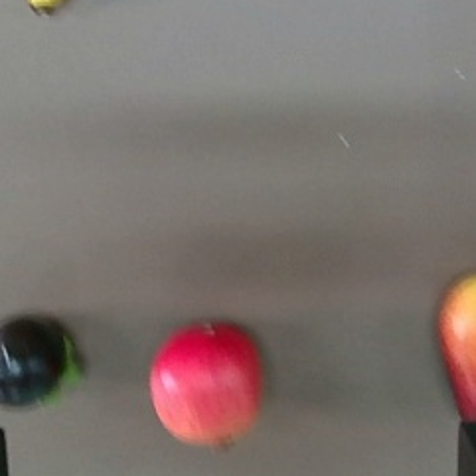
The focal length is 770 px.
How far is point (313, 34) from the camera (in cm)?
50.7
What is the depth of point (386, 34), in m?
0.505
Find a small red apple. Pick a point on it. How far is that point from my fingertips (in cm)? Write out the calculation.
Where the fingertips would meet: pixel (238, 442), depth ≈ 16.4 cm
Small red apple: pixel (208, 370), depth ≈ 50.6 cm
Forward = object depth − fingertip depth = 50.6 − 16.4 = 34.2 cm
Right of the fingertips ≈ -4.1 cm
Down from the fingertips ≈ 8.2 cm
Distance = √(forward² + right² + down²) = √(34.2² + (-4.1)² + 8.2²) = 35.4 cm
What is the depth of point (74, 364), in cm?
55.8
